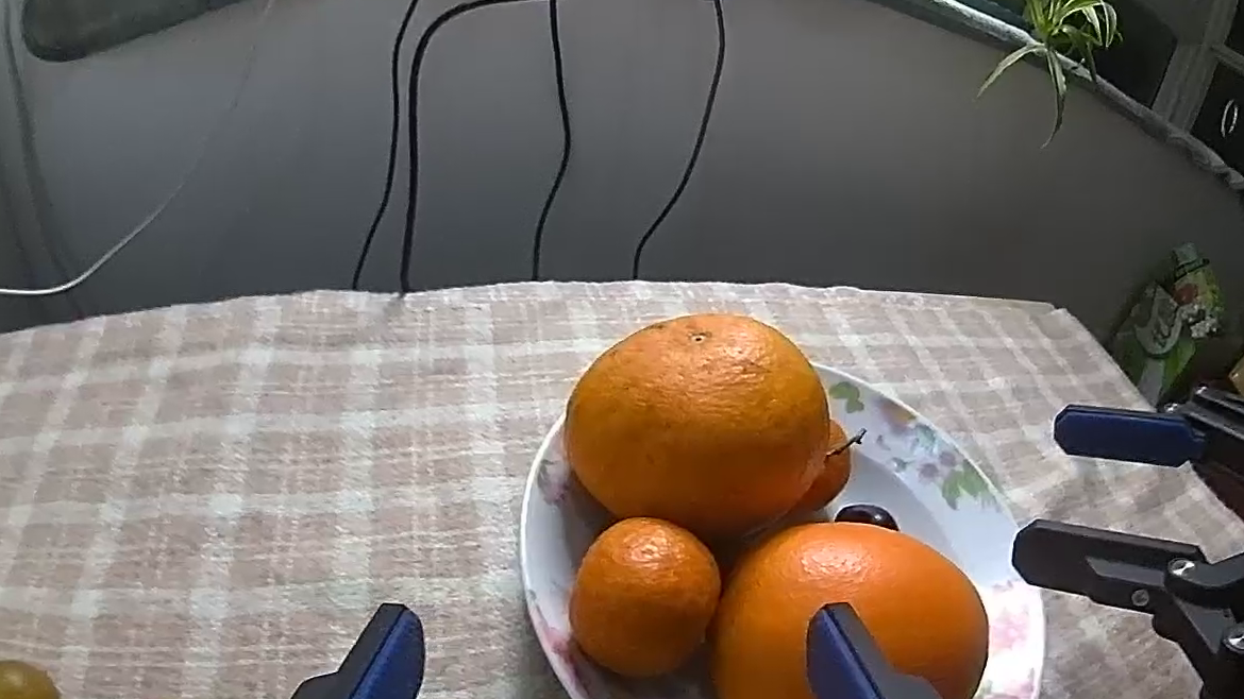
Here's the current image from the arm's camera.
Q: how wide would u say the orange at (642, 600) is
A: 3.3 centimetres
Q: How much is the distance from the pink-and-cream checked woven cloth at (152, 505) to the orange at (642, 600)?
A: 17.8 centimetres
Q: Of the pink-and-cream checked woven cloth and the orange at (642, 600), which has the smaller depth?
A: The orange
